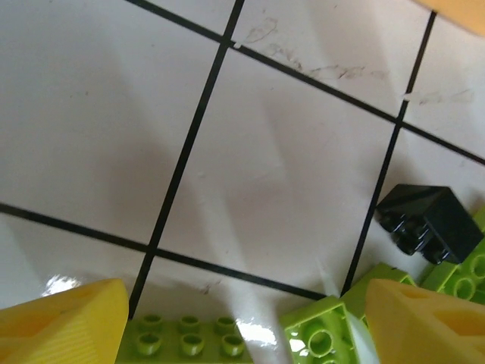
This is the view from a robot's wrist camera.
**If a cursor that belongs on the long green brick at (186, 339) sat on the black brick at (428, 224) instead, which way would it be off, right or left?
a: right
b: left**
a

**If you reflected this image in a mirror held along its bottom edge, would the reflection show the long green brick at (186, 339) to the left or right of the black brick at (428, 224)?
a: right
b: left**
b

